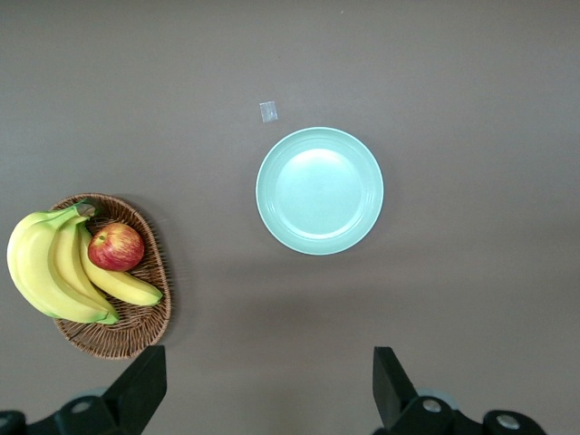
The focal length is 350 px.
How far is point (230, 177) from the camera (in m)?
0.570
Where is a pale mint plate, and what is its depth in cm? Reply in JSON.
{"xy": [318, 190], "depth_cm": 56.2}
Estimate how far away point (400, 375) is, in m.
0.123
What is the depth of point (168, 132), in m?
0.565
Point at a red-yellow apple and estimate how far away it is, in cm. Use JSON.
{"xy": [115, 246], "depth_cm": 52.7}
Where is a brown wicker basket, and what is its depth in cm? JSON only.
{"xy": [137, 330], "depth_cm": 60.3}
